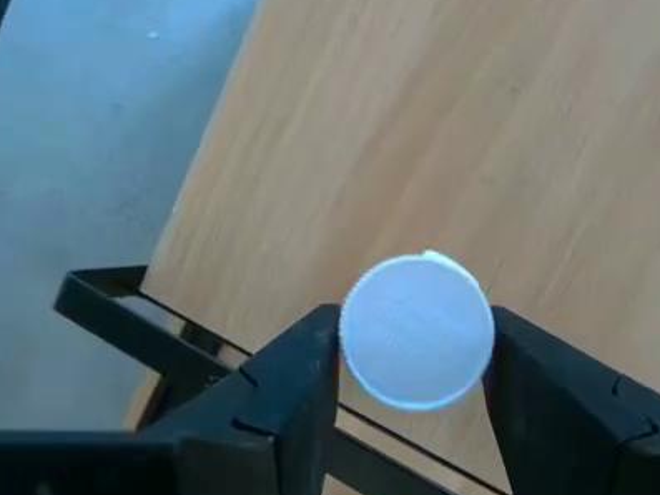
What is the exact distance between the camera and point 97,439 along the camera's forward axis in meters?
0.036

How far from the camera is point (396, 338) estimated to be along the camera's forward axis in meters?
0.095

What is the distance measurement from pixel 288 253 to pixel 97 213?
1.247 metres

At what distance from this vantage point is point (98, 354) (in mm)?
1297

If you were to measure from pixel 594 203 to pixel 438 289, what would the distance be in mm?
67

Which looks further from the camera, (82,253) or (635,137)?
(82,253)

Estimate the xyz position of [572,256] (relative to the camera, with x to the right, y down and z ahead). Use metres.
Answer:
(0.064, 0.002, 0.138)

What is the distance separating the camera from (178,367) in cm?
13.7

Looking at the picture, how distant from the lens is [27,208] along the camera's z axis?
1.341 meters

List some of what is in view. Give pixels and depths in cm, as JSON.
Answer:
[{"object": "pink bottle", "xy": [416, 331], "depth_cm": 9.4}]

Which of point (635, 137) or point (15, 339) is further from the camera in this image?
point (15, 339)

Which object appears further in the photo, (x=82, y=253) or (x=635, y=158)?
(x=82, y=253)

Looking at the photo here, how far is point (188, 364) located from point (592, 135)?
0.118 m

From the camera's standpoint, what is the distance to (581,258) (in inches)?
5.40

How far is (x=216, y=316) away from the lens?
16.8cm

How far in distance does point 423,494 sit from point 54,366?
1411 mm

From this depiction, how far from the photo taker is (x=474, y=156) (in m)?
0.144

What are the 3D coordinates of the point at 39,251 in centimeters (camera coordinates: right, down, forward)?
(-69.9, 1.0, 133.6)
